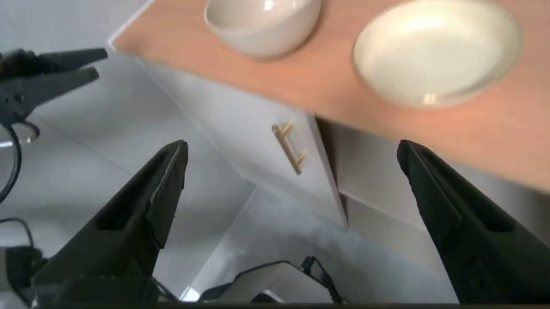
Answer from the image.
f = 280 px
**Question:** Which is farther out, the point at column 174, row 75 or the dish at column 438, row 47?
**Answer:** The point at column 174, row 75.

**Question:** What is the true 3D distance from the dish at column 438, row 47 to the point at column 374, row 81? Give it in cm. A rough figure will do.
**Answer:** 8 centimeters.

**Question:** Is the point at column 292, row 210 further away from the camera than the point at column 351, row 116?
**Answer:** Yes.

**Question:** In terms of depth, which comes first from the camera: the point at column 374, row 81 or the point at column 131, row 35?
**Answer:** The point at column 374, row 81.

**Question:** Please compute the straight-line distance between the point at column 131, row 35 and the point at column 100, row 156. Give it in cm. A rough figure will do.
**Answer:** 29 centimeters.

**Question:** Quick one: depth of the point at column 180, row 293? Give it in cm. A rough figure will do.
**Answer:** 105 centimeters.

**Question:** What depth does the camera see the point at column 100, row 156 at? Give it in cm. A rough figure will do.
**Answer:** 64 centimeters.

